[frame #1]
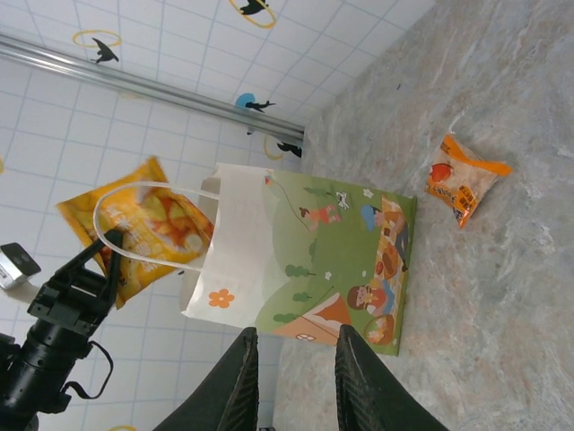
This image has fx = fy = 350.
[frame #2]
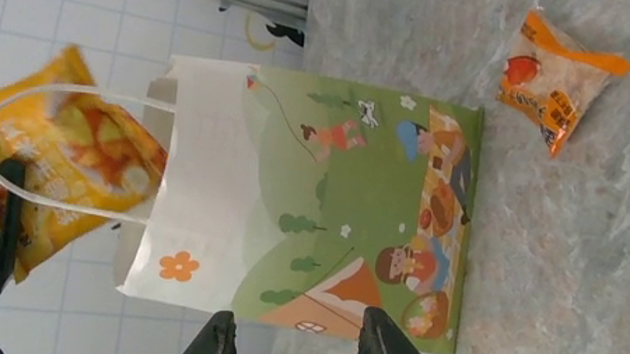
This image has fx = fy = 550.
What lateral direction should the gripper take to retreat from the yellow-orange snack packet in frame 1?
Left.
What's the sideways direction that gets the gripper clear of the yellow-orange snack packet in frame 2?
Left.
